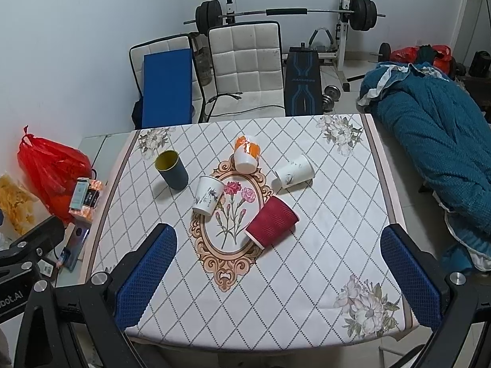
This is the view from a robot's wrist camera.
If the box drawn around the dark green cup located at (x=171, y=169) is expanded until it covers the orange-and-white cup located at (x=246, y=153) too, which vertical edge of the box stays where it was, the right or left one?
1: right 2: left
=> 2
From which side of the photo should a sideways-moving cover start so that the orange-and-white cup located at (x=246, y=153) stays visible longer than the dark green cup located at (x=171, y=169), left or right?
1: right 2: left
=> 2
